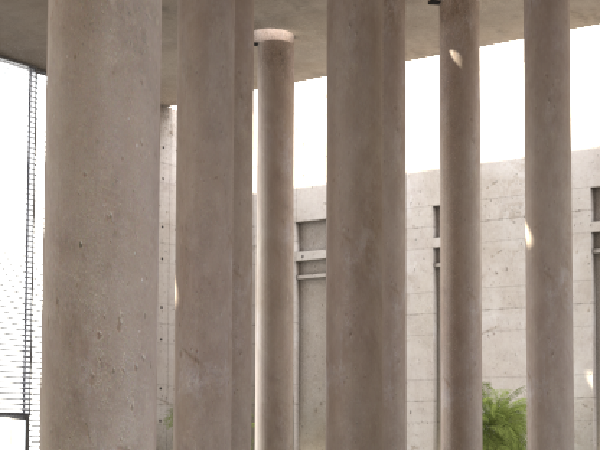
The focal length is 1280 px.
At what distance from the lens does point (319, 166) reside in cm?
3327

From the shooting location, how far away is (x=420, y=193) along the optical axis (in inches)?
1232

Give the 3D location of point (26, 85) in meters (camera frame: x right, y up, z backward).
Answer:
(-6.40, 3.23, -31.19)

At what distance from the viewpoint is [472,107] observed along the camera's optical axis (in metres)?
25.0

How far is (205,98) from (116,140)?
29.9 feet

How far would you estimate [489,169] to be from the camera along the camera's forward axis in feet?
99.1

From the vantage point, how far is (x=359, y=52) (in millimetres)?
18168

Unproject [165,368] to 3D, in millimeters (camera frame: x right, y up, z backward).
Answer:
(-3500, -3744, -33454)

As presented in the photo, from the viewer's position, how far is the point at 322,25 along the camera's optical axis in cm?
2780

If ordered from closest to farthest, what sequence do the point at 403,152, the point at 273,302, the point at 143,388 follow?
the point at 143,388, the point at 403,152, the point at 273,302

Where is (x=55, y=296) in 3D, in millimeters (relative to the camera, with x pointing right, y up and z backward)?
(-1677, -499, -8956)

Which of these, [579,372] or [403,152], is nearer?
[403,152]

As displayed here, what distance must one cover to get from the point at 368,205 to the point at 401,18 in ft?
25.3

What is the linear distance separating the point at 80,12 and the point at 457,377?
16.1 meters

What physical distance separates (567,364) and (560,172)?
3270 millimetres

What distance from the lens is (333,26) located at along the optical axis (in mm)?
18379

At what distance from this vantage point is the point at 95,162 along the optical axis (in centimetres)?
902

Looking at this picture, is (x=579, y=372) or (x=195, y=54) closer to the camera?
(x=195, y=54)

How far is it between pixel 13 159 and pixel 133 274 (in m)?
22.0

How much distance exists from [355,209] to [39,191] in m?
15.0

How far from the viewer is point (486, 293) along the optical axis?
97.6 feet

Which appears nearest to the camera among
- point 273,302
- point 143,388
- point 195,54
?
point 143,388
